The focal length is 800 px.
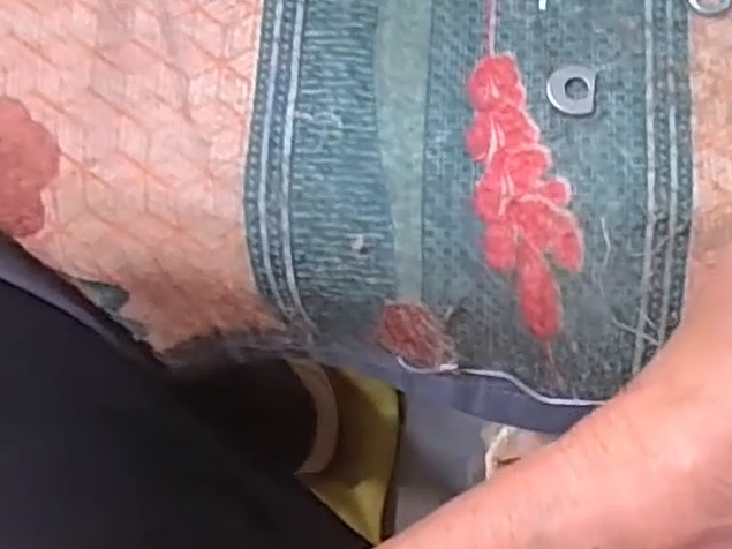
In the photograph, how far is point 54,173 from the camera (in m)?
0.270

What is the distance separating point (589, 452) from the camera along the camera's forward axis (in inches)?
7.90

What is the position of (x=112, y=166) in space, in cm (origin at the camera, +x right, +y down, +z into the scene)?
(-7.9, -3.5, 26.5)

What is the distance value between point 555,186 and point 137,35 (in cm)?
14.4

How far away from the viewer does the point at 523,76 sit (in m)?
0.251

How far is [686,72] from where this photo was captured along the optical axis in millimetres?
244

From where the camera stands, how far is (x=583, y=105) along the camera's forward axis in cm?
24.6

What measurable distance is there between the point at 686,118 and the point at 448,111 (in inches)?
2.99

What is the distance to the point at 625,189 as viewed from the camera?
240mm

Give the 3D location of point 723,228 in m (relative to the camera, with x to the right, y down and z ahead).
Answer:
(0.111, -0.014, 0.236)

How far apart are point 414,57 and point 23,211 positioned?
0.447ft

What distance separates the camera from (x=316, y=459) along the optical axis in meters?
0.666

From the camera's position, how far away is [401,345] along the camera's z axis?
28.8 centimetres

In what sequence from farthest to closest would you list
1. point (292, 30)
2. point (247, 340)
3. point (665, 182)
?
point (247, 340) → point (292, 30) → point (665, 182)

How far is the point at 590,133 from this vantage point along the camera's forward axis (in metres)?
0.245

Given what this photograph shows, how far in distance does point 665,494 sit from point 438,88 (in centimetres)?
14.0

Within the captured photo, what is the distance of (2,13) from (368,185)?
0.440 ft

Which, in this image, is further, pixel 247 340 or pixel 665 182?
pixel 247 340

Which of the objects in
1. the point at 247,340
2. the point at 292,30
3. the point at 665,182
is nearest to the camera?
the point at 665,182

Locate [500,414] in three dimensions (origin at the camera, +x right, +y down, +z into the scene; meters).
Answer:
(0.052, 0.052, 0.302)

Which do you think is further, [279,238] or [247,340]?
[247,340]

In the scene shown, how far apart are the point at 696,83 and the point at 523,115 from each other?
57 mm

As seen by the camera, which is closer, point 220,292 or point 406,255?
point 406,255
